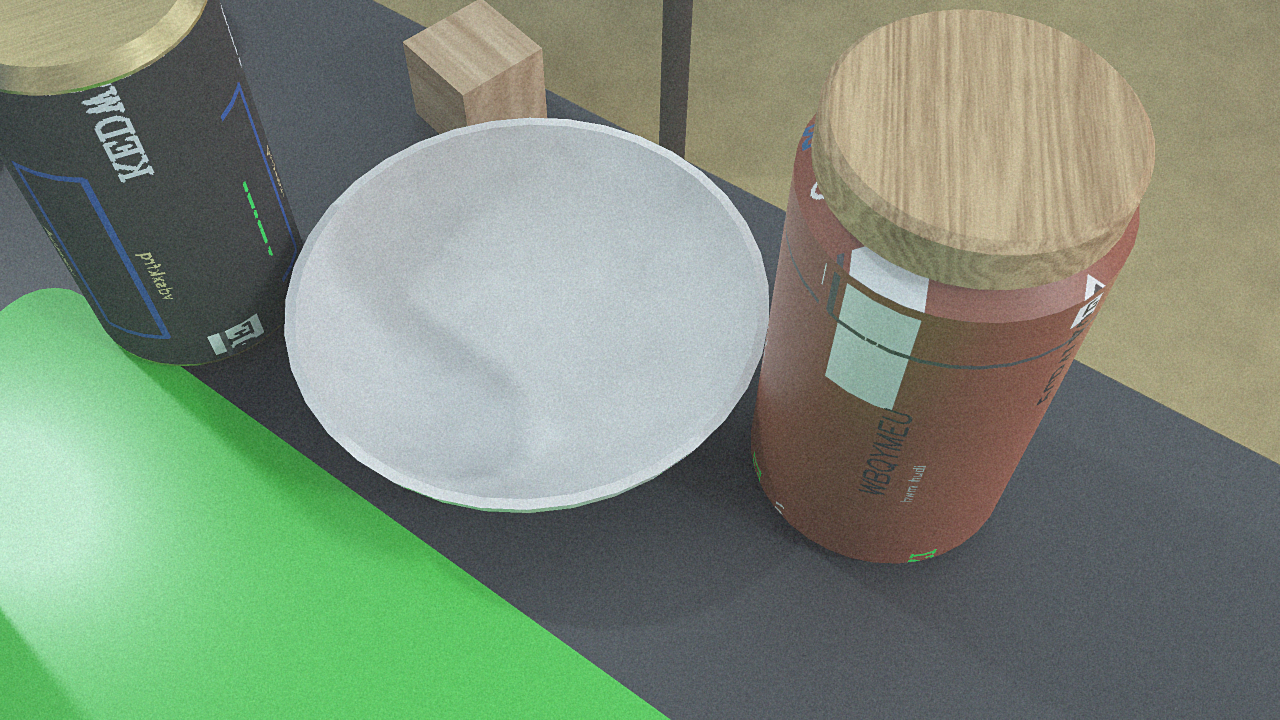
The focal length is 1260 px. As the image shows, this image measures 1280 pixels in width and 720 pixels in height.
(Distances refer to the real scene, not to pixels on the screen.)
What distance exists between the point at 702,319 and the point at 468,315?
0.241 ft

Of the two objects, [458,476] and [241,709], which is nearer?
[241,709]

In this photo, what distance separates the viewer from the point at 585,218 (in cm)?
40.8

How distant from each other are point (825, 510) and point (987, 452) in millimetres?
51

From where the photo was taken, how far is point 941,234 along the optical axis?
240 millimetres

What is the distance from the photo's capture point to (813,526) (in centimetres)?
34.5

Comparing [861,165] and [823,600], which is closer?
[861,165]

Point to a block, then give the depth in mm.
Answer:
(475,70), 414 mm

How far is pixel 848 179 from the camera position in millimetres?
248

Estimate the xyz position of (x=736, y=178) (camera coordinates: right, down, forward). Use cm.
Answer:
(10.4, -19.6, 136.1)

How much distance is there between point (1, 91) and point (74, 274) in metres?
0.079

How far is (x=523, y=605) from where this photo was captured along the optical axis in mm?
346

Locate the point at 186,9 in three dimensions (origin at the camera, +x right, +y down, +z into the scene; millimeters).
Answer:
(-108, -84, 301)

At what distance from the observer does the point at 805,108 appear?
55.87 inches

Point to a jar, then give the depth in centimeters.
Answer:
(939, 273), 24.7 centimeters

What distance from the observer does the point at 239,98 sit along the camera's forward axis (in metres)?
0.332

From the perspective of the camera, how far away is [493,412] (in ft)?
1.232

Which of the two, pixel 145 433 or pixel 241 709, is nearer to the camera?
pixel 241 709

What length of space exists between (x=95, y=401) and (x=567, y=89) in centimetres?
110.2
